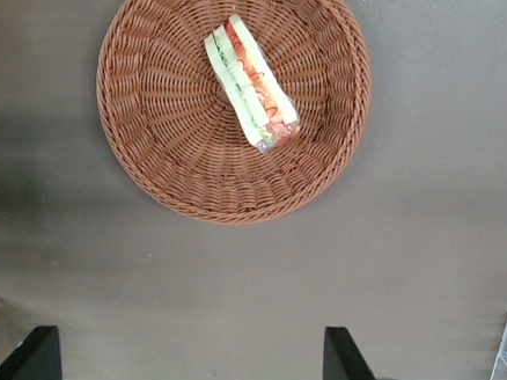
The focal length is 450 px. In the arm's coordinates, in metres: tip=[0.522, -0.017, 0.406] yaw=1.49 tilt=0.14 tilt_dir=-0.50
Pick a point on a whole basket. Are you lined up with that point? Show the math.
Whole basket: at (170, 123)
Going straight down, the gripper lands at: (235, 139)
Error right in the image ≈ -0.077 m
Error up in the image ≈ 0.020 m
Image right, in the arm's axes = (cos(yaw), sin(yaw)) = (cos(1.49), sin(1.49)) = (0.081, 0.997)
Image up, in the arm's axes = (-sin(yaw), cos(yaw)) = (-0.997, 0.081)
Move = error right × image right + error up × image up = -0.077 × (0.081, 0.997) + 0.020 × (-0.997, 0.081) = (-0.026, -0.075) m
Target = tip + move = (0.522, -0.017) + (-0.026, -0.075) = (0.496, -0.092) m
Length of the move = √((-0.026)² + (-0.075)²) = 0.079 m
Lined up (within 0.02 m)? 0.079 ≥ 0.02, so no
